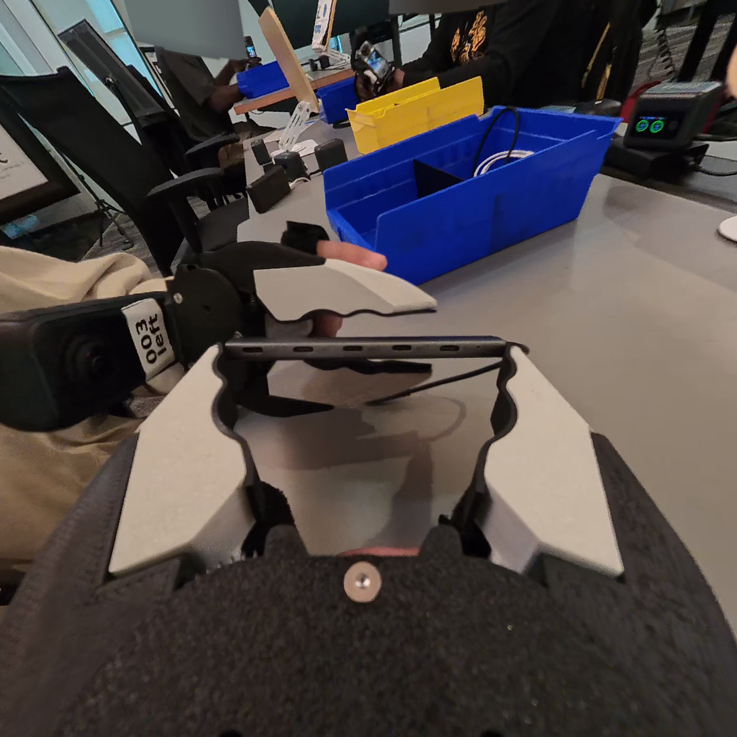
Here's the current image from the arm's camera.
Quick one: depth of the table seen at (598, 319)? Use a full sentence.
Relative to the camera, the table seen at (598, 319) sits at a depth of 28.6 cm.

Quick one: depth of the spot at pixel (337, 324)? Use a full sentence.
Relative to the camera, the spot at pixel (337, 324) sits at a depth of 21.0 cm.

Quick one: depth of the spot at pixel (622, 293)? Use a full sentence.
Relative to the camera, the spot at pixel (622, 293) sits at a depth of 30.1 cm.

